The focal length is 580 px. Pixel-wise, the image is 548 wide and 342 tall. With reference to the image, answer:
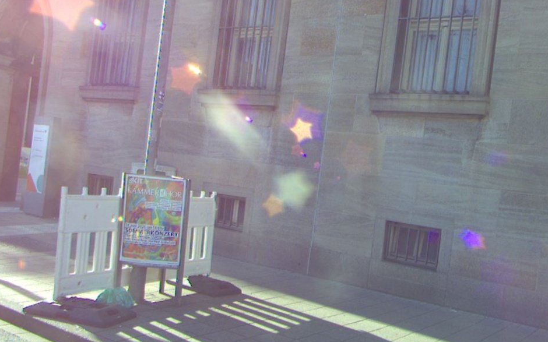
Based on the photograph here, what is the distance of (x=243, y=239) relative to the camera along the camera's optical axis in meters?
9.18

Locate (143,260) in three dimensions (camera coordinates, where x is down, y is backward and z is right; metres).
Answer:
(0.87, -6.00, -1.28)

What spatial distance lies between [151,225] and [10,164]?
36.4 ft

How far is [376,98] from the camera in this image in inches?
305

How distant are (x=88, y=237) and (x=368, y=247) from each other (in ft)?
12.0

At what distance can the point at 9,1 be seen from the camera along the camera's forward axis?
14499 millimetres

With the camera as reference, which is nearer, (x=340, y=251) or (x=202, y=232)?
(x=202, y=232)

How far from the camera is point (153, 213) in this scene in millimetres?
6008

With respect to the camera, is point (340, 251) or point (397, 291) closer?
point (397, 291)

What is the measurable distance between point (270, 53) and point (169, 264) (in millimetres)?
4273

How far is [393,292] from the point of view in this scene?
739 cm

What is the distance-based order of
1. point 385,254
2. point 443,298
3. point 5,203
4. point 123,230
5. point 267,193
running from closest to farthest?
point 123,230, point 443,298, point 385,254, point 267,193, point 5,203

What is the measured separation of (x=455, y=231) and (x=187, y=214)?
329 centimetres

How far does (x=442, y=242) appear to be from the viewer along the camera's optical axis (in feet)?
23.1

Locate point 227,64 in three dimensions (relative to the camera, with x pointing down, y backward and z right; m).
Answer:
(-1.72, -10.06, -0.75)

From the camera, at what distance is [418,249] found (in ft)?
24.6

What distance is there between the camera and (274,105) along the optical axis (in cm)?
895

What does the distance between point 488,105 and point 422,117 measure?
884 millimetres

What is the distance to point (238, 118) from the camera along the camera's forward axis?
375 inches

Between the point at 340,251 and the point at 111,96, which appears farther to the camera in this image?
the point at 111,96

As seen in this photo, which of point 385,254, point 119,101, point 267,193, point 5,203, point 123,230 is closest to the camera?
point 123,230

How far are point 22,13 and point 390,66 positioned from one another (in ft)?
34.9

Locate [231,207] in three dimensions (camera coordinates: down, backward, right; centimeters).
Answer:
(57, -967, -67)
